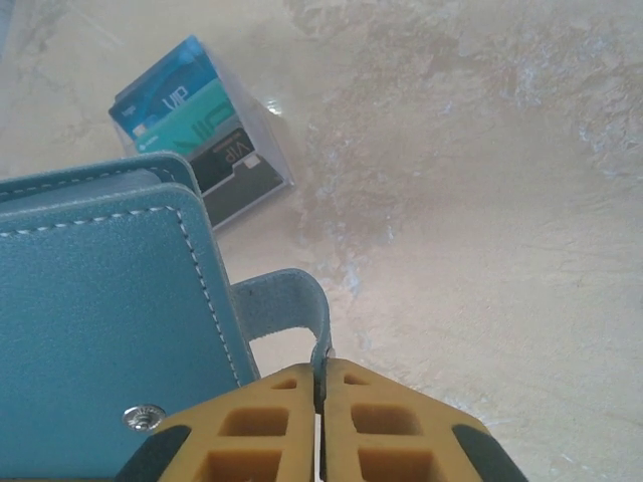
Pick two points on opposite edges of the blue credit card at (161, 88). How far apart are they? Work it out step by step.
Physical size ≈ 3.5 cm
Opposite edges: (147, 69), (176, 107)
Apparent size = √((176 - 147)² + (107 - 69)²) = 48 px
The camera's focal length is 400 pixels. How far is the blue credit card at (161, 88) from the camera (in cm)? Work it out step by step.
Depth = focal length · physical size / apparent size = 400 · 3.5 / 48 = 29.2 cm
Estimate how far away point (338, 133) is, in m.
0.32
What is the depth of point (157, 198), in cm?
6.5
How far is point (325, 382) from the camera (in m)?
0.08
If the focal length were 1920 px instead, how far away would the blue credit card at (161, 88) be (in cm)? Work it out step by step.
Depth = focal length · physical size / apparent size = 1920 · 3.5 / 48 = 140.0 cm
